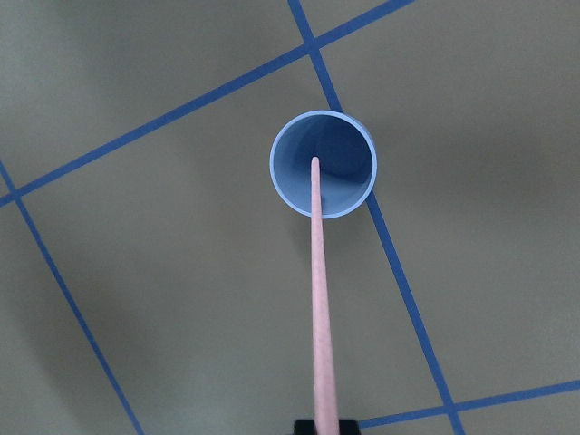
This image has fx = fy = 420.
Operator: Tell me the distance between the camera and the point at <68, 112>.
1. 46.4 cm
2. 21.8 cm
3. 10.3 cm
Robot: 1
Operator: how far is the point at <537, 291> from the point at <68, 112> in real life
1. 177.3 cm
2. 28.0 cm
3. 95.8 cm
4. 51.7 cm
Robot: 4
Operator: Tell me if the point at <50, 161> is nearer to the camera than 100 cm.
1. Yes
2. No
Robot: 1
Operator: Which sits further from the lens, the point at <137, 161> or the point at <349, 86>?
1. the point at <137, 161>
2. the point at <349, 86>
Robot: 1
